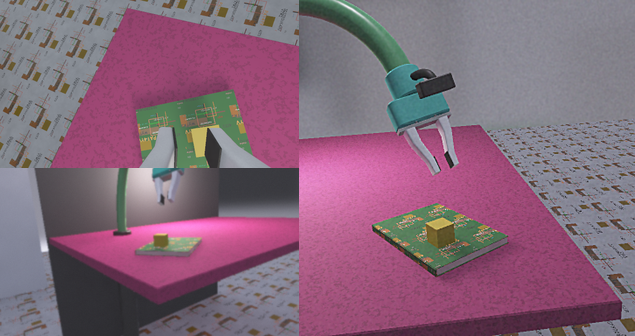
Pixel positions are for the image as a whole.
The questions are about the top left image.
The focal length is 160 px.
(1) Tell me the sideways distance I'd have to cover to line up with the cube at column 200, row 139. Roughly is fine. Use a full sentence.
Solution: In the left-right direction, the cube at column 200, row 139 is displaced from the claw by 3 centimeters to the right.
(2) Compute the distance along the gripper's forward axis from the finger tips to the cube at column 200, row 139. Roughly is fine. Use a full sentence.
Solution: For the fingertips to be even with the cube at column 200, row 139, the arm must advance 8 centimeters.
